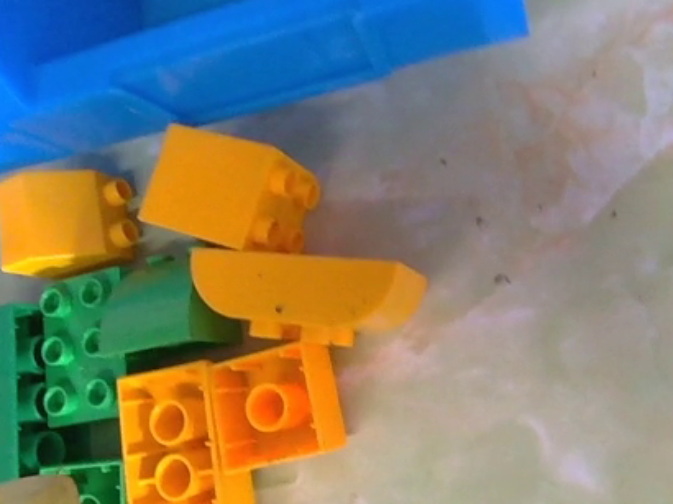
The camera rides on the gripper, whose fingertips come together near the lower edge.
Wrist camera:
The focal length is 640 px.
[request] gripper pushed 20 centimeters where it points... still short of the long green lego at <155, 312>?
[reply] No.
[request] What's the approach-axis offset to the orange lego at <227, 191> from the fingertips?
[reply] Estimated 10.8 centimeters.
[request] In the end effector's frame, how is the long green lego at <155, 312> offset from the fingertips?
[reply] It's 7.1 centimeters to the left, 2.4 centimeters down and 9.5 centimeters forward in the gripper's frame.
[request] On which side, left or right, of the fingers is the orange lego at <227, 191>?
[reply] Pretty sure it's left.
